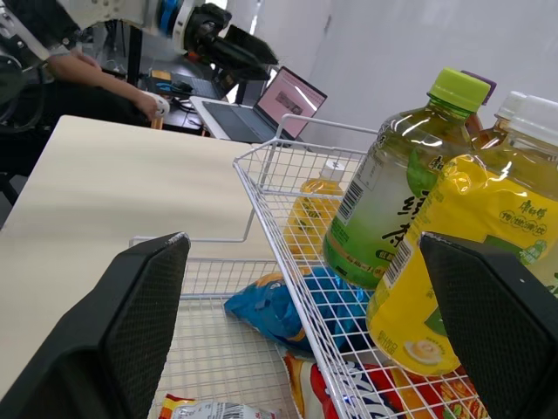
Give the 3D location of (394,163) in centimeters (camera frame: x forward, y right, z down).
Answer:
(20.6, 6.9, -2.9)

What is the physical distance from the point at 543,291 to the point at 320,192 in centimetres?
35.7

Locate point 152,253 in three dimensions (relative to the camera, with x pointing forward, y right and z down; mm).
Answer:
(76, -29, 9)

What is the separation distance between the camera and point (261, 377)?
1.183ft

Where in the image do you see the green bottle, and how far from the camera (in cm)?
(398, 188), 20.7 cm

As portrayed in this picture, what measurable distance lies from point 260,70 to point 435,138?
264 millimetres

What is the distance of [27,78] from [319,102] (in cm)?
94.7

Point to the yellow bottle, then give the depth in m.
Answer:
(412,301), 0.187 m

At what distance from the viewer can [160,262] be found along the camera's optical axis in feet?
0.256

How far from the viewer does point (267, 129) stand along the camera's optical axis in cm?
128.4

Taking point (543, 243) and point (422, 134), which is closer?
point (543, 243)

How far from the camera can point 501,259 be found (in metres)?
0.074

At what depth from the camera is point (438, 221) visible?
172 millimetres

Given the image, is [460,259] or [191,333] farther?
[191,333]

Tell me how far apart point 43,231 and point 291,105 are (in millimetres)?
984

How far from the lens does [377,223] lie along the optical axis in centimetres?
22.3

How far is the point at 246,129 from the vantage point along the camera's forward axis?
1220mm

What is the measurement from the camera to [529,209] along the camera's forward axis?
0.470 feet
